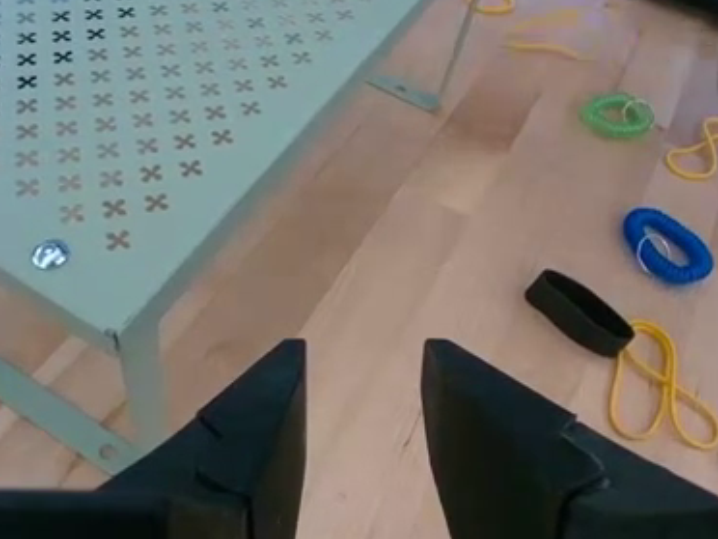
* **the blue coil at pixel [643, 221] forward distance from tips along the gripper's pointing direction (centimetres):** 28.6
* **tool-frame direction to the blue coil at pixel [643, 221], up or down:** down
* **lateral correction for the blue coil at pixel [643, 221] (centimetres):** 20.5 right
